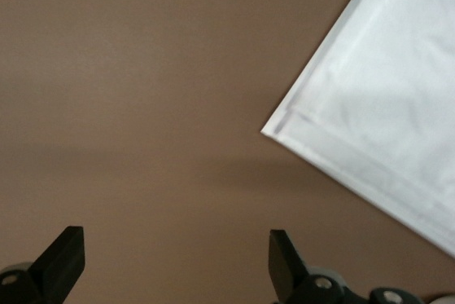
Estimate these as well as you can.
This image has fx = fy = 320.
fingertip plane to the white cloth located at (367, 113) - 20.0 cm
shift to point the jaws at the white cloth located at (367, 113) - right: 20.4 cm and up: 5.8 cm
